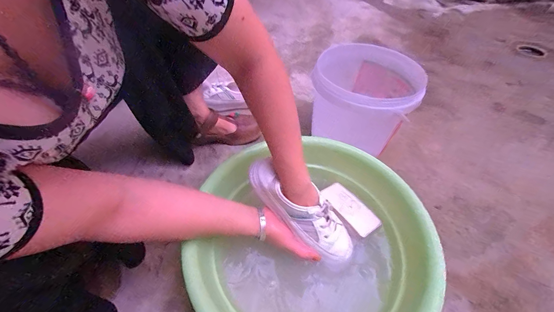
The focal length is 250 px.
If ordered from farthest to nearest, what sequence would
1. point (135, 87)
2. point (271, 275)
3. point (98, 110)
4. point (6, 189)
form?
point (135, 87), point (271, 275), point (98, 110), point (6, 189)

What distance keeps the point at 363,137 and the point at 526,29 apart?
1.240 m

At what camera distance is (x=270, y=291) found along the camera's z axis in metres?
0.404

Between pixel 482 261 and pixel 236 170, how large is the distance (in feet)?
1.655

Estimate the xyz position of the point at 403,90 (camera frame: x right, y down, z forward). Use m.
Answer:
(0.320, -0.166, 0.643)

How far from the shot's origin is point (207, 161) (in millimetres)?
636

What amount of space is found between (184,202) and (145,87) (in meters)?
0.268

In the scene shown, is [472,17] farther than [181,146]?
Yes

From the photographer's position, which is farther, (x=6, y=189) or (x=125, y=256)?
(x=125, y=256)

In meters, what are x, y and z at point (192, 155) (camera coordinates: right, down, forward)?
(-0.211, -0.002, 0.631)

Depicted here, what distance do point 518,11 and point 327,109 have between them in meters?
1.395

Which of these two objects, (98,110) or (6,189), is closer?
(6,189)

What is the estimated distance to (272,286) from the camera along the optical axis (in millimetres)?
408

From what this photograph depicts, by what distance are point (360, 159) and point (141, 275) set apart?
1.481ft

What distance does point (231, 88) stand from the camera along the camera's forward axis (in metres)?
0.745

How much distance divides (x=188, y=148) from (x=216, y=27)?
0.418 m

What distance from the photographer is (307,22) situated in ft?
4.050

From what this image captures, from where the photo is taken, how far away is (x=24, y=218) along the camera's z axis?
7.03 inches

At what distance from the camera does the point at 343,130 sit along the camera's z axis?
23.24 inches

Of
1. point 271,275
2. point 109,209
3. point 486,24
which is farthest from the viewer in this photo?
point 486,24

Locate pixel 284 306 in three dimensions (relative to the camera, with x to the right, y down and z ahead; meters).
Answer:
(0.011, 0.232, 0.390)

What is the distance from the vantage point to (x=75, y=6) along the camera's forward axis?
18.4cm

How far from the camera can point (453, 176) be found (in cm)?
63.6
